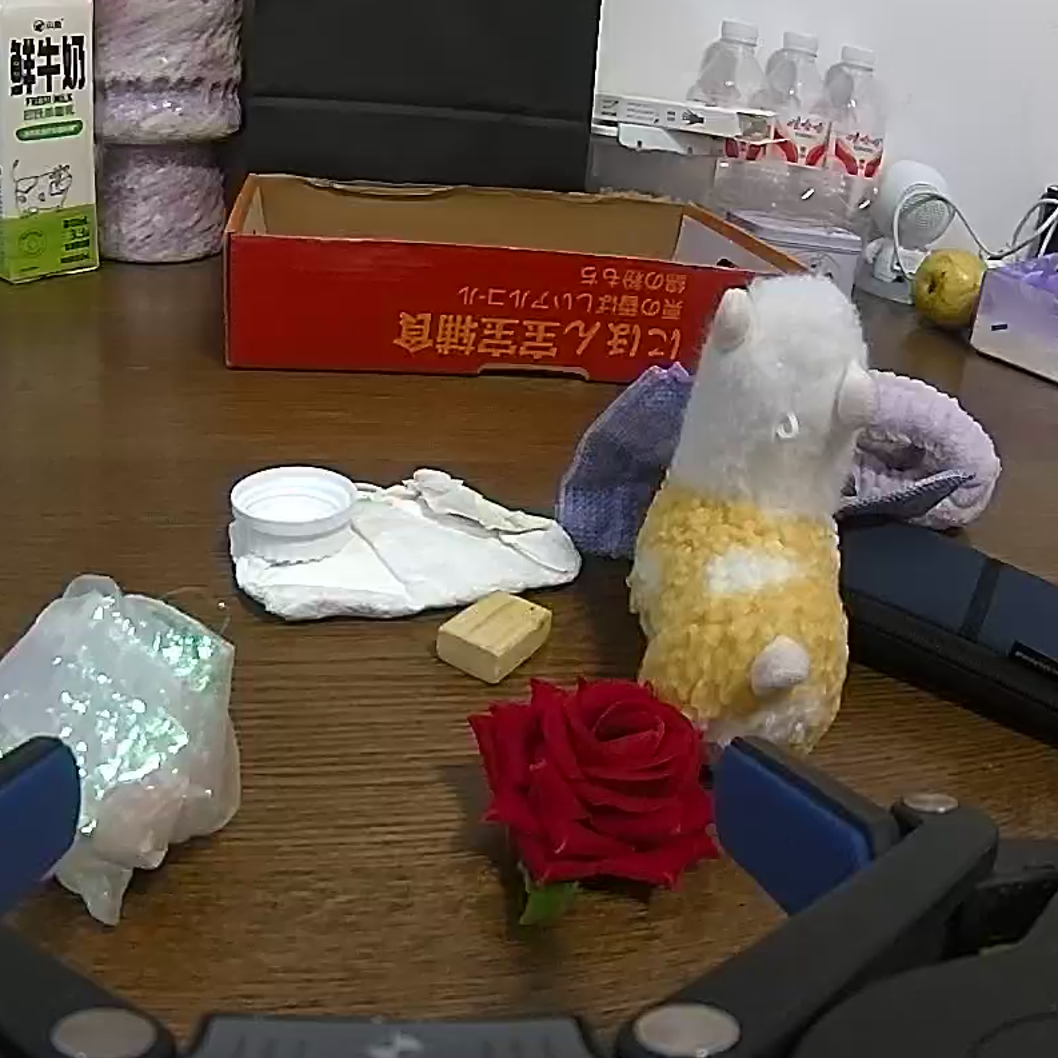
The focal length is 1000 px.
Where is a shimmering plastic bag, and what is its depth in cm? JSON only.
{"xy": [104, 718], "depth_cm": 18.1}
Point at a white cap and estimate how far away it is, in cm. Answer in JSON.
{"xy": [291, 511], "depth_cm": 31.8}
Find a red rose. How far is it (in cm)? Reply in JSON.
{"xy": [598, 785], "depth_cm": 20.3}
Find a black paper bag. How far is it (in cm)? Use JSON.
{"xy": [424, 11], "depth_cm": 65.8}
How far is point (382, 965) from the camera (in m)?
0.192
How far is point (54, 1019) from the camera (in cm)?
6.0
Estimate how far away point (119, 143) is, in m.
0.667
